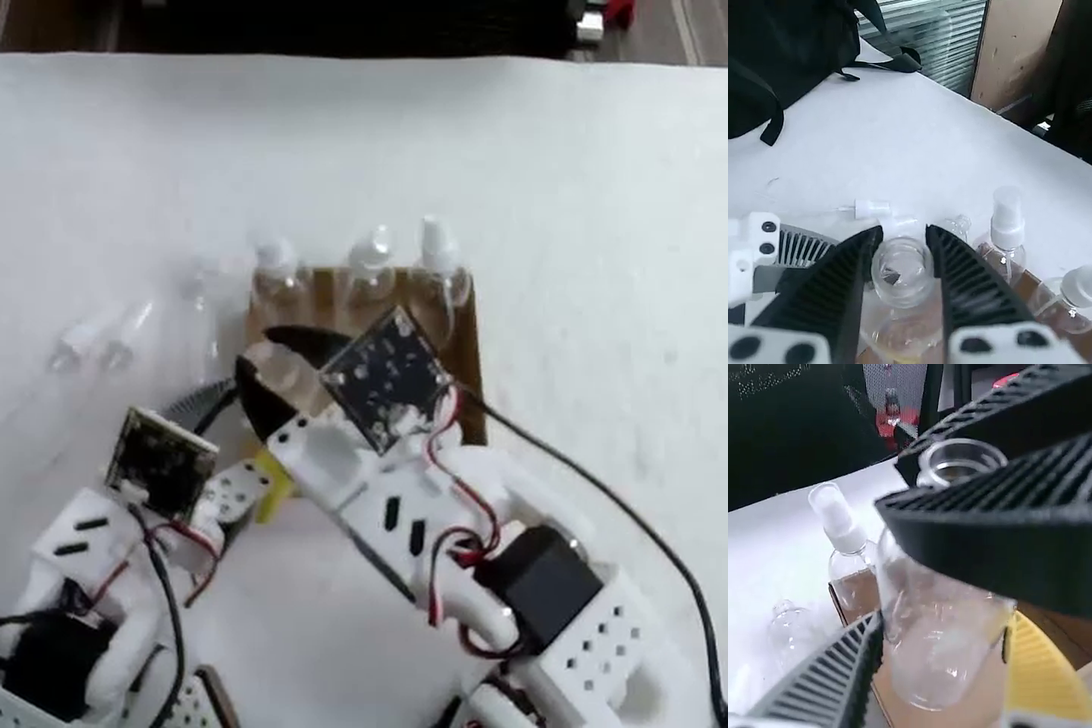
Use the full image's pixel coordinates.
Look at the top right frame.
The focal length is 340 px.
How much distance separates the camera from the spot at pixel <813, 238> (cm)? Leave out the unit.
16.9
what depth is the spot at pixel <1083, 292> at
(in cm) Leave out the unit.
20.5
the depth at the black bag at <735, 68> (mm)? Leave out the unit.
431
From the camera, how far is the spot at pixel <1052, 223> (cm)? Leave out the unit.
40.0
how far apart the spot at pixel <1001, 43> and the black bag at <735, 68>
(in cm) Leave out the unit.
79.5
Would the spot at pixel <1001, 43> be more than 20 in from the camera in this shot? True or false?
True.
